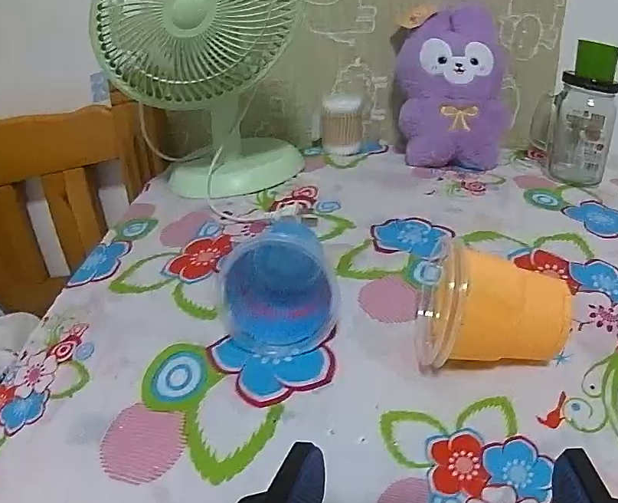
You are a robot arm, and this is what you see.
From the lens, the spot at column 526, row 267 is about 36 cm away.
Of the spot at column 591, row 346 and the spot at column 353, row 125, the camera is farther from the spot at column 353, row 125.
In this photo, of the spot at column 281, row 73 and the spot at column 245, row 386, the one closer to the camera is the spot at column 245, row 386.
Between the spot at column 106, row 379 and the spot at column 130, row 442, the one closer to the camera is the spot at column 130, row 442.
